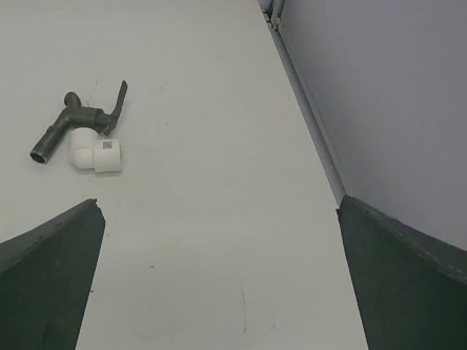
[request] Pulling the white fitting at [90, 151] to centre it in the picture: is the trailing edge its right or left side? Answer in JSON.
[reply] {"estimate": "left"}
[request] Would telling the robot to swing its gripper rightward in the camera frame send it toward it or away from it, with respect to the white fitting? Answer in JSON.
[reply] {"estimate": "away from it"}
